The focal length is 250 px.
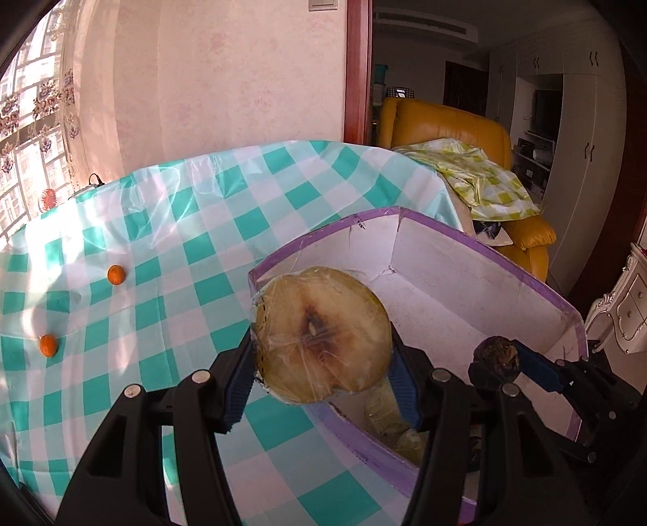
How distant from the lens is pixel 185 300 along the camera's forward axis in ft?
1.109

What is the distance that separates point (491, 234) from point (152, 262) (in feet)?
3.645

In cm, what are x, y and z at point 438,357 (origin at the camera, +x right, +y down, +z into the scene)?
(14.5, 11.4, 27.2)

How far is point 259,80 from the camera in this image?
62.6 cm

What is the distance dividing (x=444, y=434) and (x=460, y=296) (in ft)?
1.020

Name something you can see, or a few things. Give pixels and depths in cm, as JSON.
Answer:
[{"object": "sheeny plastic checked tablecloth", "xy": [181, 251], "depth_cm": 42.0}, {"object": "wrapped half fruit", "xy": [321, 342], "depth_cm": 9.8}]

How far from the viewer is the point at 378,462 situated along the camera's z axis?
0.126 m

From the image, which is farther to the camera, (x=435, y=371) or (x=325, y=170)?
(x=325, y=170)

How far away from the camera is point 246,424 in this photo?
8.17 inches

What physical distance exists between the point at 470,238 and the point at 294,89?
2.226ft

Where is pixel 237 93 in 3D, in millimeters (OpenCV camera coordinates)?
(-287, -586, 663)

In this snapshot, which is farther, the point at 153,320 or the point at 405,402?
the point at 153,320

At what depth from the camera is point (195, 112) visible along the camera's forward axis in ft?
2.378

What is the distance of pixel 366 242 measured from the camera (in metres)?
0.340

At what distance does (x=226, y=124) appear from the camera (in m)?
0.741

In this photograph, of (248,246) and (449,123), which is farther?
(449,123)

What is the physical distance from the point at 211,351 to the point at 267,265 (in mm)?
144

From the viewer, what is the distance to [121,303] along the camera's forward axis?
32.0cm
